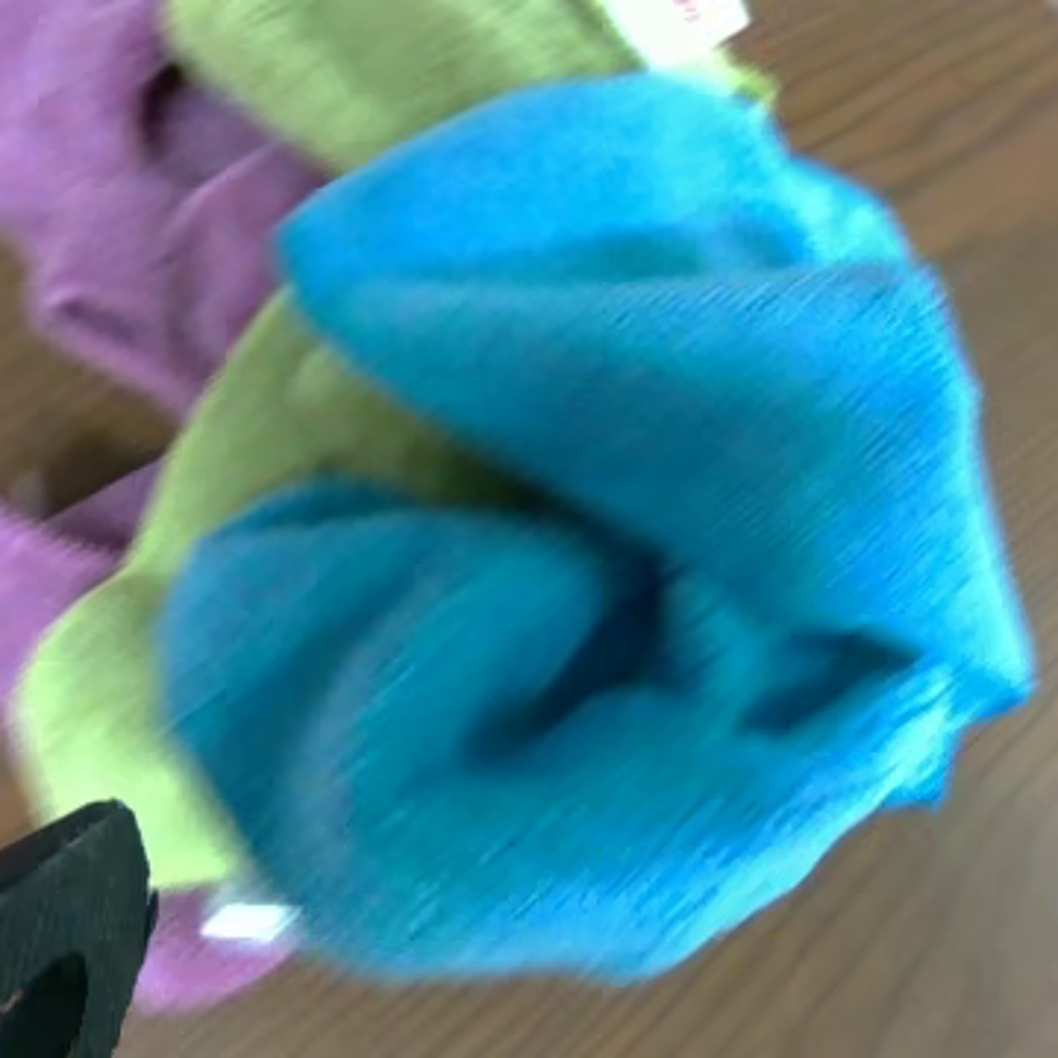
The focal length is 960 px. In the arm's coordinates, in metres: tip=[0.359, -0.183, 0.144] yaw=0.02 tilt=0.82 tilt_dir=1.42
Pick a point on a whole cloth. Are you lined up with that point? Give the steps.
Whole cloth: at (548, 718)
Going straight down, the gripper lands at: (534, 881)
Error right in the picture ≈ 0.004 m
Error up in the picture ≈ 0.026 m
Picture right, in the arm's axes = (cos(yaw), sin(yaw)) = (cos(0.02), sin(0.02)) = (1.000, 0.020)
Picture up, in the arm's axes = (-sin(yaw), cos(yaw)) = (-0.020, 1.000)
Move = error right × picture right + error up × picture up = 0.004 × (1.000, 0.020) + 0.026 × (-0.020, 1.000) = (0.003, 0.026) m
New position = tip + move = (0.359, -0.183) + (0.003, 0.026) = (0.362, -0.157) m
Distance to move = √(0.003² + 0.026²) = 0.026 m
Lined up (within 0.02 m)? 0.026 ≥ 0.02, so no
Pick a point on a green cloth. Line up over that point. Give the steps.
Green cloth: at (357, 72)
Going straight down, the gripper lands at: (534, 881)
Error right in the picture ≈ -0.042 m
Error up in the picture ≈ 0.161 m
Picture right, in the arm's axes = (cos(yaw), sin(yaw)) = (cos(0.02), sin(0.02)) = (1.000, 0.020)
Picture up, in the arm's axes = (-sin(yaw), cos(yaw)) = (-0.020, 1.000)
Move = error right × picture right + error up × picture up = -0.042 × (1.000, 0.020) + 0.161 × (-0.020, 1.000) = (-0.045, 0.160) m
New position = tip + move = (0.359, -0.183) + (-0.045, 0.160) = (0.314, -0.023) m
Distance to move = √((-0.045)² + 0.160²) = 0.166 m
Lined up before moving (within 0.02 m)? 0.166 ≥ 0.02, so no
